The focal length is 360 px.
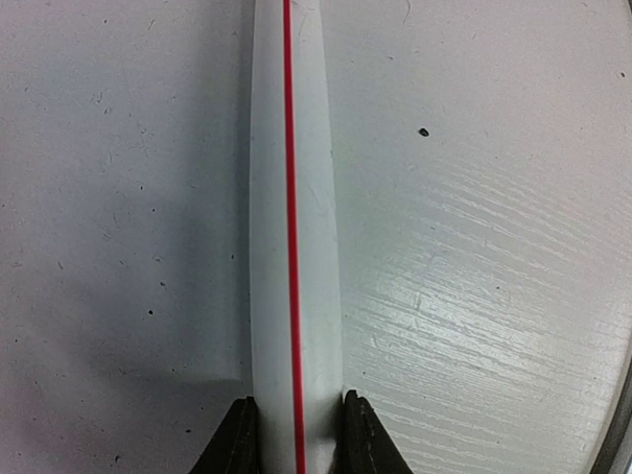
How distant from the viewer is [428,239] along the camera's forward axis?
114 mm

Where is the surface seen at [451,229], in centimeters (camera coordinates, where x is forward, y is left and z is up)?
(11.5, -4.6, 0.3)

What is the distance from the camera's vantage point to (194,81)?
124 millimetres

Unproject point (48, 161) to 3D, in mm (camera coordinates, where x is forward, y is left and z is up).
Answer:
(118, 113, 32)

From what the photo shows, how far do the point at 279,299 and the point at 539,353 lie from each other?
0.10 m

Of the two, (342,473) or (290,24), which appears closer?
(342,473)

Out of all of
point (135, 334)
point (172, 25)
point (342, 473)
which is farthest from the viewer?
point (172, 25)

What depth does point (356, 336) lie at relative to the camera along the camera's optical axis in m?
0.11

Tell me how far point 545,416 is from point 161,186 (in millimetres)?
165

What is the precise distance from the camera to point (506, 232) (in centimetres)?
11.5

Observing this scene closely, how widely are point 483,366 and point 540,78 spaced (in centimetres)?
12.5

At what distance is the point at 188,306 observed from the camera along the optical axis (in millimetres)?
110

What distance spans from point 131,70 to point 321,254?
0.366ft

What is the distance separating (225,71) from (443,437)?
0.16m

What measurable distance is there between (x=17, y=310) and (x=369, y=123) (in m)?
0.16

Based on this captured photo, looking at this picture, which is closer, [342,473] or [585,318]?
[342,473]

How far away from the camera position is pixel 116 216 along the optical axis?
11.5cm

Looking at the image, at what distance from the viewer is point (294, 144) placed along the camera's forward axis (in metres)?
0.12

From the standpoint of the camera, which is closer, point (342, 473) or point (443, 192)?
point (342, 473)

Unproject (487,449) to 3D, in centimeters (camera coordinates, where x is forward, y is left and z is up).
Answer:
(10.1, -6.1, -7.6)

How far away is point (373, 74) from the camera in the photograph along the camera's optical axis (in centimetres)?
12.5

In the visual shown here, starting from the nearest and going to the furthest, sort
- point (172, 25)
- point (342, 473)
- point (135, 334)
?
point (342, 473)
point (135, 334)
point (172, 25)

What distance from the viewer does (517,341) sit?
4.26 inches
